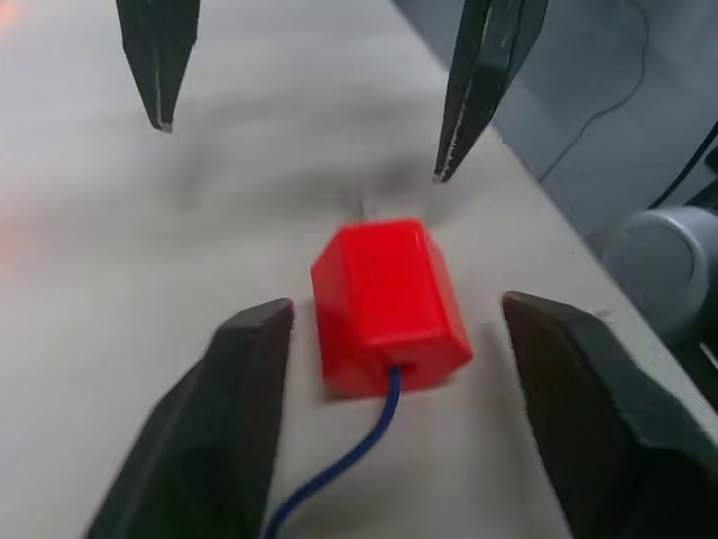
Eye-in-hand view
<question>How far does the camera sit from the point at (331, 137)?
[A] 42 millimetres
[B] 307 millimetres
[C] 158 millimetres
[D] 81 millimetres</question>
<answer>[C]</answer>
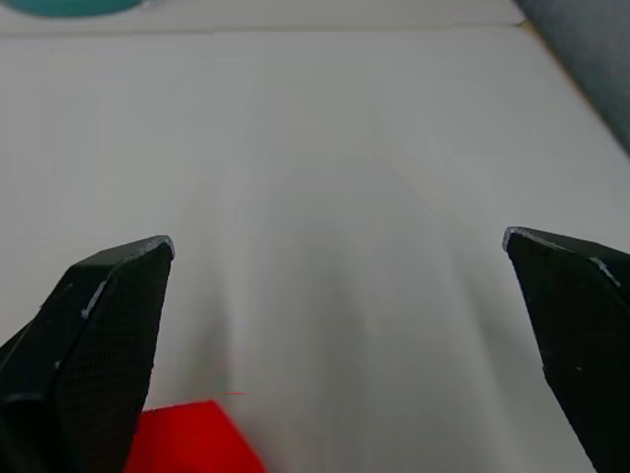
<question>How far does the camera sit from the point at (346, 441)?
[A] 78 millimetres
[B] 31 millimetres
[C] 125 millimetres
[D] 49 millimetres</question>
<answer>[C]</answer>
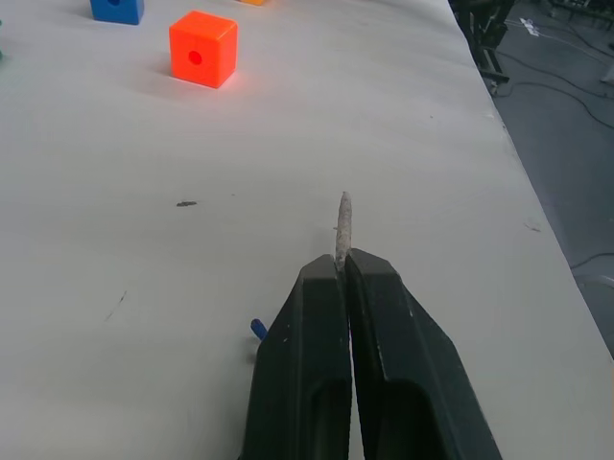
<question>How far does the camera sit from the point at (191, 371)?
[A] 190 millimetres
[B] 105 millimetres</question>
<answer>[B]</answer>
